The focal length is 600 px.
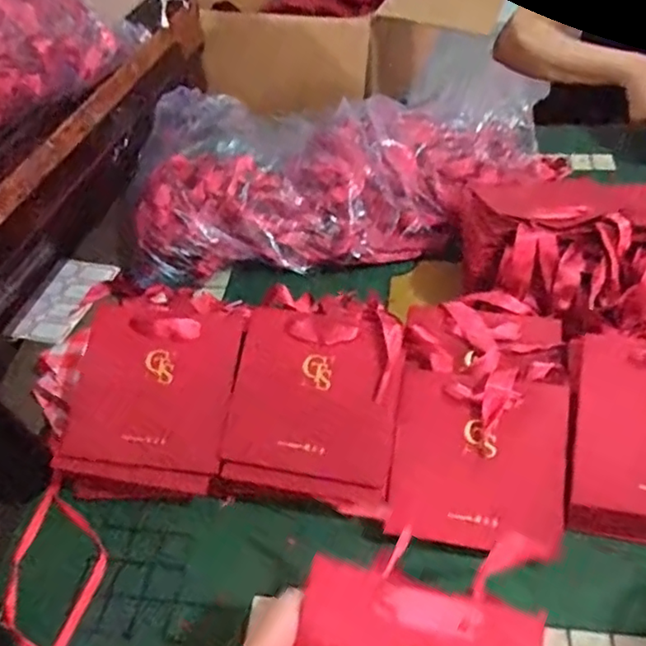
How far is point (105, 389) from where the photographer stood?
0.547 m

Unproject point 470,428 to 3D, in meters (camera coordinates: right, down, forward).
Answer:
(0.124, 0.089, 0.509)

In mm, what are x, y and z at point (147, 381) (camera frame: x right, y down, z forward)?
(-158, 52, 541)

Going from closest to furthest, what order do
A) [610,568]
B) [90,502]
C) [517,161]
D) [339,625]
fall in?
[339,625], [610,568], [90,502], [517,161]

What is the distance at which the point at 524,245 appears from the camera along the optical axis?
590 mm

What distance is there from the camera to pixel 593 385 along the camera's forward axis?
49.6 centimetres

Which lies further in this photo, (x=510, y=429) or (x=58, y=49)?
(x=58, y=49)

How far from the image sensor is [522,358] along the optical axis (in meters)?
0.534

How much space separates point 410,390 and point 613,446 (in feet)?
0.549

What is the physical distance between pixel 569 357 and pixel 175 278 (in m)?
0.445

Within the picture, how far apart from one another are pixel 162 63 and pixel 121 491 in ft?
1.934

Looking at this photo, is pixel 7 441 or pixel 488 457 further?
pixel 7 441

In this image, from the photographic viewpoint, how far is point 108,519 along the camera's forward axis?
532 mm

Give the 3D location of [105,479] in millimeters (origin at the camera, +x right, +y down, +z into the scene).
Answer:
(-193, 138, 534)

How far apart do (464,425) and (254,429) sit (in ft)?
0.596

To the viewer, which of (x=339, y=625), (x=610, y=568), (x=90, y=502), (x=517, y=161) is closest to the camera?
(x=339, y=625)

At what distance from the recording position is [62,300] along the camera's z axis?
29.64 inches

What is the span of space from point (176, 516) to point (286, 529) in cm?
9.9

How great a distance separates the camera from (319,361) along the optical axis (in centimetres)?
52.7

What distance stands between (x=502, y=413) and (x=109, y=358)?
0.354 m

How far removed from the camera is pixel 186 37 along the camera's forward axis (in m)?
0.850

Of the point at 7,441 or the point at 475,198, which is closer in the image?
the point at 7,441

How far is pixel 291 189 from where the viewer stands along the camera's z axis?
0.740 m
